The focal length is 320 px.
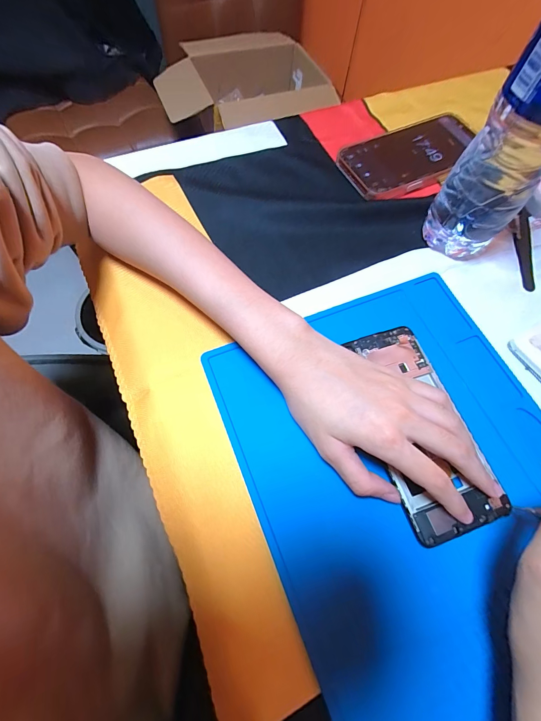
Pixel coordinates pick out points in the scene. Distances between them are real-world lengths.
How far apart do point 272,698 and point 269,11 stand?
1.474 metres

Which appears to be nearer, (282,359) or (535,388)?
(282,359)

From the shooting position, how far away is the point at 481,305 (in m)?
0.296

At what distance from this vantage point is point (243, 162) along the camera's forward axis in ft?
1.176

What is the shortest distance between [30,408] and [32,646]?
167mm

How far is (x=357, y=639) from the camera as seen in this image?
188mm

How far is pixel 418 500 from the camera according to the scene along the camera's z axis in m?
0.218

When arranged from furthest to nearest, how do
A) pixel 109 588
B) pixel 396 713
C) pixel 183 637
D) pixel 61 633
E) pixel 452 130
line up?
1. pixel 452 130
2. pixel 183 637
3. pixel 109 588
4. pixel 61 633
5. pixel 396 713

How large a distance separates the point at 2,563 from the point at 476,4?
1.656 meters

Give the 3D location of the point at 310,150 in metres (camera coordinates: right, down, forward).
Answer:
(0.046, -0.245, 0.375)

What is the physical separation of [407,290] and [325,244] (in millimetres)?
87

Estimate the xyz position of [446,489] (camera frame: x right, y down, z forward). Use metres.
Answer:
(0.106, 0.078, 0.194)

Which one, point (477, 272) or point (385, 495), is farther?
point (477, 272)

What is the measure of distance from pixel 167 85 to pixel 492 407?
978mm

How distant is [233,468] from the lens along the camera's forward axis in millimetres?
225

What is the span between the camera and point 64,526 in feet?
0.923

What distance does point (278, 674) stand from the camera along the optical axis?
183 millimetres

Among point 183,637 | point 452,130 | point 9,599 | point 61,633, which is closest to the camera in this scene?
point 9,599

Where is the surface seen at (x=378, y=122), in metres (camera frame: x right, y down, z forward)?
(0.134, -0.294, 0.398)

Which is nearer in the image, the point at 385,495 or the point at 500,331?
the point at 385,495

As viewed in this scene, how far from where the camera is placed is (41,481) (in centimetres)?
26.6

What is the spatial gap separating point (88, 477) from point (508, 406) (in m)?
0.373

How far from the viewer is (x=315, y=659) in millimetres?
184
